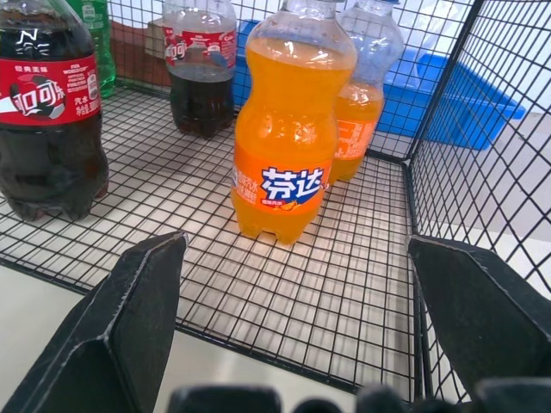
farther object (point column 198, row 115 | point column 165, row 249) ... point column 198, row 115
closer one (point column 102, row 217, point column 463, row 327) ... point column 463, row 327
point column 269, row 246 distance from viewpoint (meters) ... 0.237
